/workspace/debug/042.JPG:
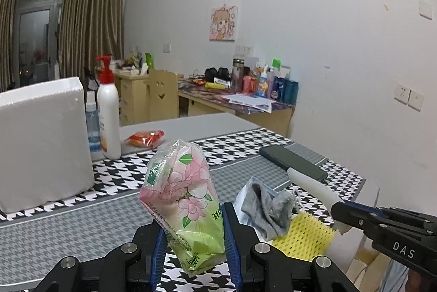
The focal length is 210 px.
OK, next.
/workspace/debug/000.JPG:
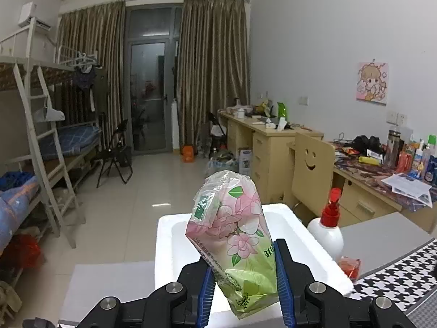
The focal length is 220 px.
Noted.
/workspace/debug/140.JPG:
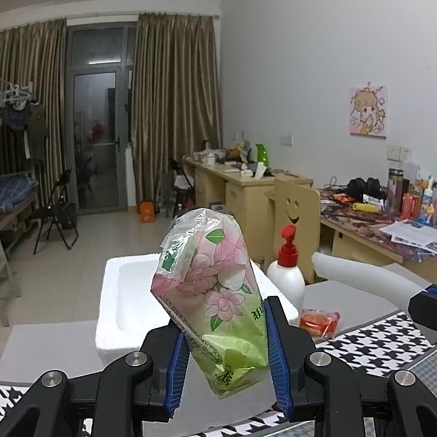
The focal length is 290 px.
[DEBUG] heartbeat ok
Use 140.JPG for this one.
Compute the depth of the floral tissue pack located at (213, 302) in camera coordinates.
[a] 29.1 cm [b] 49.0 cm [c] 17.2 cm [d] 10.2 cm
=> d
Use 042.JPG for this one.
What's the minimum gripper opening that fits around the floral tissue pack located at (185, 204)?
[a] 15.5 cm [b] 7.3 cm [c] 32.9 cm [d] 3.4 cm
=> d
